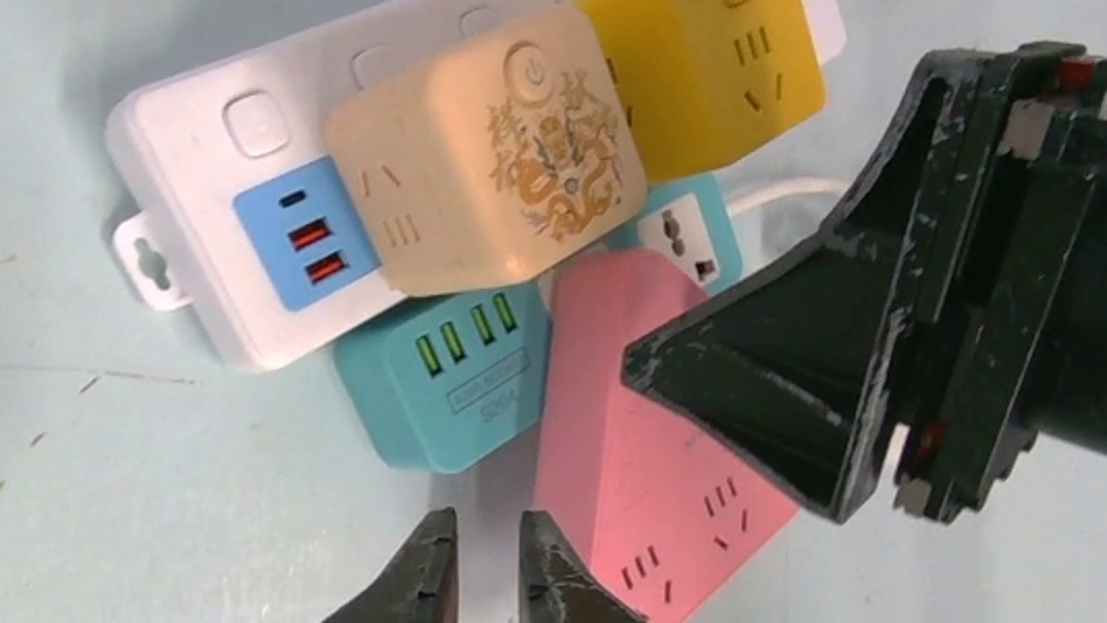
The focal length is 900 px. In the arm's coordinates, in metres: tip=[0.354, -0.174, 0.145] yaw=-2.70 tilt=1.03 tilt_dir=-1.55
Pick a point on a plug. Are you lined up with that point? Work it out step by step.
Plug: pixel (484, 154)
Going straight down, the gripper lands at: (225, 499)
Gap right in the image ≈ 0.030 m
Gap up in the image ≈ 0.083 m
Image right, in the arm's axes = (cos(yaw), sin(yaw)) = (cos(-2.70), sin(-2.70)) = (-0.904, -0.427)
Image up, in the arm's axes = (-sin(yaw), cos(yaw)) = (0.427, -0.904)
Move = gap right · image right + gap up · image up = 0.030 · (-0.904, -0.427) + 0.083 · (0.427, -0.904) = (0.008, -0.088) m
Target = tip + move = (0.354, -0.174) + (0.008, -0.088) = (0.362, -0.262) m
Length of the move = √(0.008² + (-0.088)²) = 0.088 m
Lined up (within 0.02 m)? 0.088 ≥ 0.02, so no
